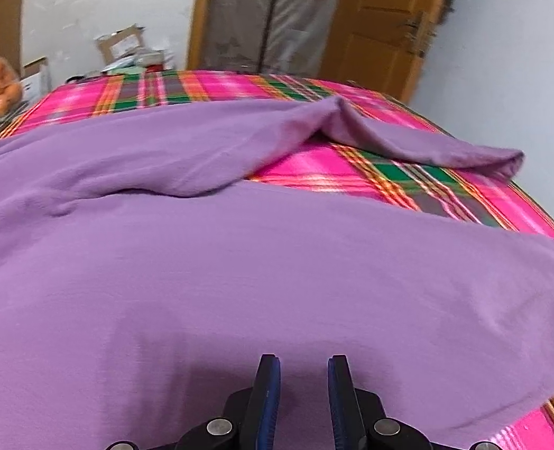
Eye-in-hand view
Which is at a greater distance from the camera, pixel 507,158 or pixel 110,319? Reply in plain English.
Pixel 507,158 is deeper.
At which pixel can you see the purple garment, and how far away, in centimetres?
214,298, 15.8 centimetres
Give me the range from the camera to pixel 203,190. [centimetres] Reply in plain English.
Approximately 22.9 centimetres.
